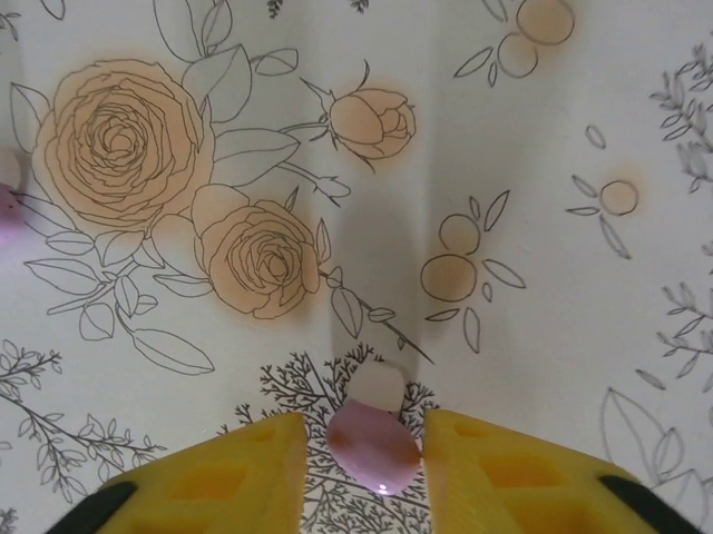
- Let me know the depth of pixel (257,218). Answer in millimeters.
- about 100 mm
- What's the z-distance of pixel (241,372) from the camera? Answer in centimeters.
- about 10.2 cm
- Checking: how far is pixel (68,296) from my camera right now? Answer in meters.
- about 0.101 m
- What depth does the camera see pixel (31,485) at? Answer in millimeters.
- about 104 mm
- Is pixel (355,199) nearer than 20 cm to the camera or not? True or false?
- true
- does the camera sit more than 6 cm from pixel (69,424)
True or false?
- true
